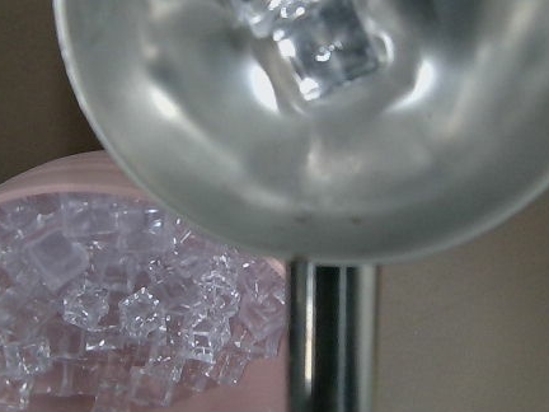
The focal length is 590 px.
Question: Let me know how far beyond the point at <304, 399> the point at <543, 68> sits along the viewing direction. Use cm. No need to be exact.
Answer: It's 3 cm farther away.

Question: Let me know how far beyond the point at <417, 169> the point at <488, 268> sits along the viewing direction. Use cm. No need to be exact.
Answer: It's 23 cm farther away.

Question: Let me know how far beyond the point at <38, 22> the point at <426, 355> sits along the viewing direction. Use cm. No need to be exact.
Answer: It's 12 cm farther away.

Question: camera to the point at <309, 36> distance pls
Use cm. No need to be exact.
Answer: It's 14 cm away.

